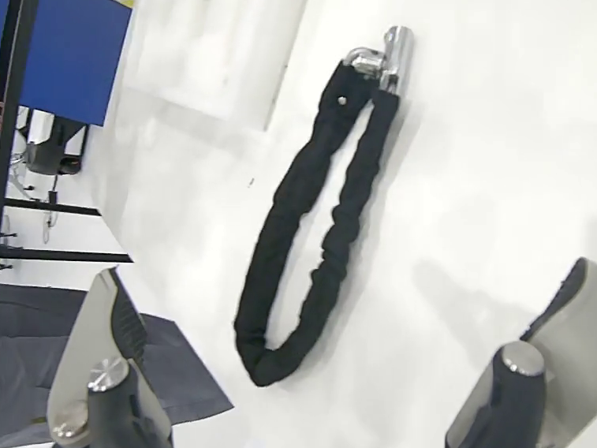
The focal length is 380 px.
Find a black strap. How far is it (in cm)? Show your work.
Location: (350, 90)
Edge pixels: (258, 386), (362, 75)
Size in pixels = sqrt((362 - 258)^2 + (386 - 75)^2) = 328 px
Actual size: about 26.3 cm
Distance = focal length * actual size / size in pixels = 380 * 26.3 / 328 = 30.5 cm
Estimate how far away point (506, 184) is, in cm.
22.2
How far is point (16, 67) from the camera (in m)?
0.73
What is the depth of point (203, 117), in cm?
45.6
